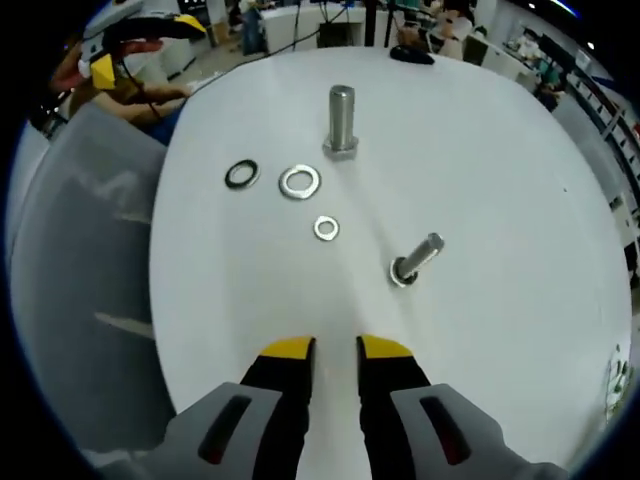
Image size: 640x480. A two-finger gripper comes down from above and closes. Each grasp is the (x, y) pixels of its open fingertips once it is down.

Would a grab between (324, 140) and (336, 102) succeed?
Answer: Yes

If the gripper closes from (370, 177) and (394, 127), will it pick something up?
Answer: No

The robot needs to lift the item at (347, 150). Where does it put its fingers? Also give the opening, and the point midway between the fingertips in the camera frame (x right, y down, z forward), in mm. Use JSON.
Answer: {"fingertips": [[317, 138], [370, 110]], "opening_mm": 61, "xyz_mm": [15, -97, 149]}

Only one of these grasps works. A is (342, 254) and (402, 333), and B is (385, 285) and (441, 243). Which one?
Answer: B

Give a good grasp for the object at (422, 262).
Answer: [[385, 225], [441, 298]]

